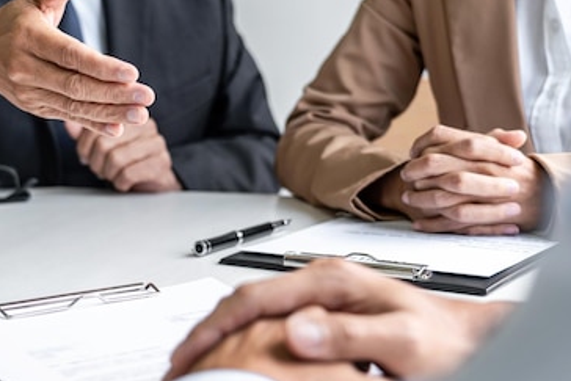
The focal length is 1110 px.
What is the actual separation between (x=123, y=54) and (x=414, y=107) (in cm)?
54

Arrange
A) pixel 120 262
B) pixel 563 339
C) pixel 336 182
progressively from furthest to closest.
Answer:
pixel 336 182
pixel 120 262
pixel 563 339

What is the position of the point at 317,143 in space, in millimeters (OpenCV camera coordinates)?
(45, -67, 1572)

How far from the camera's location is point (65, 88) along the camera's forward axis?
1.21 meters

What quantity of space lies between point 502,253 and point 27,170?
1009 millimetres

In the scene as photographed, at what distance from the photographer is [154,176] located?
1.68 metres

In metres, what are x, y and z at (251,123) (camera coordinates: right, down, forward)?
(-0.06, -0.13, 2.10)

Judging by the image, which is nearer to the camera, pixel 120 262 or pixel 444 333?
pixel 444 333

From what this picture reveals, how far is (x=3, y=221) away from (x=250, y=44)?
1.49 metres

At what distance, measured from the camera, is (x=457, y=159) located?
1.30m

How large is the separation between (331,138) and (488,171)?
0.33 metres

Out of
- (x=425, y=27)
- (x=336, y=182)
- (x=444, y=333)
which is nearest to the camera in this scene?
(x=444, y=333)

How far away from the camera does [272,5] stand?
2798 mm

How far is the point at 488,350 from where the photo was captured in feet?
1.30

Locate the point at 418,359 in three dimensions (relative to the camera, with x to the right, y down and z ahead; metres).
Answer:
(0.07, 0.09, 0.61)

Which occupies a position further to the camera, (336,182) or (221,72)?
(221,72)

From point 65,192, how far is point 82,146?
7 centimetres

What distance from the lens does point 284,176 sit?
1.63m

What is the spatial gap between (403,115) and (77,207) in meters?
0.71

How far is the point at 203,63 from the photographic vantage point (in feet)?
6.98

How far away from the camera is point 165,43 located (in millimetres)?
2083

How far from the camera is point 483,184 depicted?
1260mm
